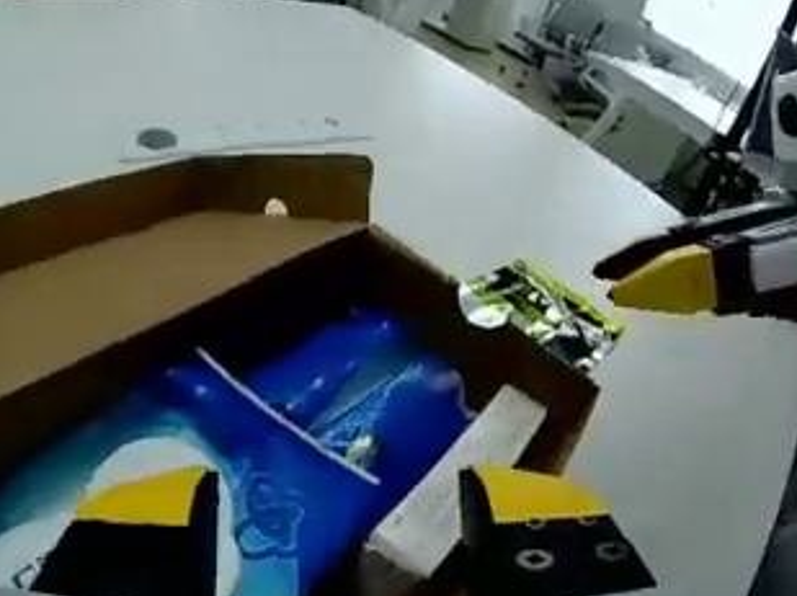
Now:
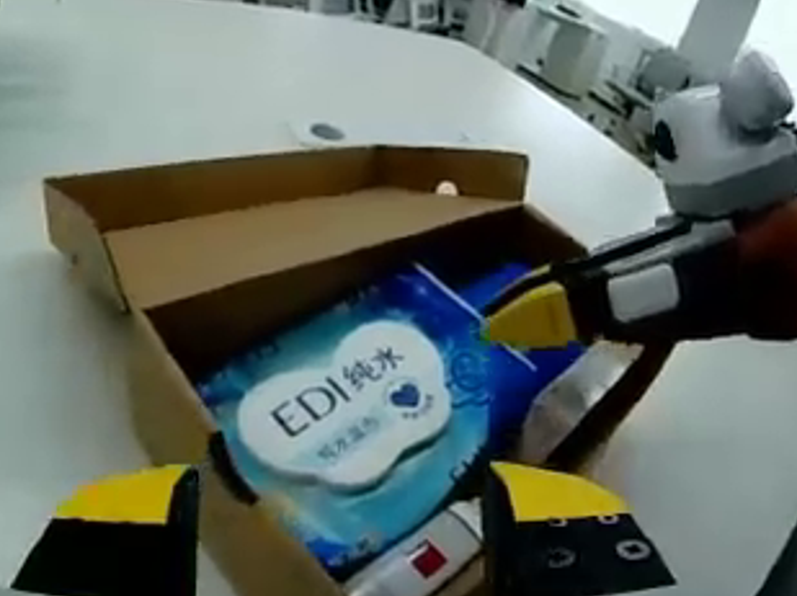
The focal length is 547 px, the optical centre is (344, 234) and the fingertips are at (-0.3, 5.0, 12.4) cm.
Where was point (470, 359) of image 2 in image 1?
[271, 488]
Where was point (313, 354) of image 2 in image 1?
[61, 495]
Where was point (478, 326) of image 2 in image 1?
[290, 433]
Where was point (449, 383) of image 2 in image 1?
[243, 525]
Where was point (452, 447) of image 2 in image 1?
out of view
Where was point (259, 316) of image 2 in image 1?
out of view
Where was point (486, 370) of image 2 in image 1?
[296, 501]
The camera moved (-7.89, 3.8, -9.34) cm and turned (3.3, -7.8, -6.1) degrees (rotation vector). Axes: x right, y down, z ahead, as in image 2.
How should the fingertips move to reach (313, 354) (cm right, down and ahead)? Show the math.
Same point in image 1: (61, 495)
Lens distortion: too large to triangulate
Estimated depth ~ 27.0 cm
Right of the camera ~ -1.6 cm
Down from the camera ~ 6.1 cm
Offset = (right, down, depth) - fingertips = (-1.6, 6.1, 27.0) - (-0.3, 5.0, 12.4) = (-1.3, 1.1, 14.6) cm
Between the fingers? no
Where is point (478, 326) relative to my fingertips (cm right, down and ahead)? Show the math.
Same point in image 1: (290, 433)
Lens distortion: small
Corrected for the turn = (290, 433) rotated by (-3.3, 7.8, 6.1) degrees = (341, 465)
Shift in y = 465 - 326 = 139 px
Pixels from centre = 465 - 234 = 231 px
Depth = (focal length * move down - pixels from centre * move ahead) / shift = (547 * 3.8 - 231 * (-9.34)) / 139 = (2078.6 - (-2157.54)) / 139 = 4236.14 / 139 = 30.5 cm
Right of the camera ~ 7.7 cm
Down from the camera ~ 5.3 cm
Offset = (right, down, depth) - fingertips = (7.7, 5.3, 30.5) - (-0.3, 5.0, 12.4) = (8.0, 0.3, 18.1) cm
Between the fingers? no
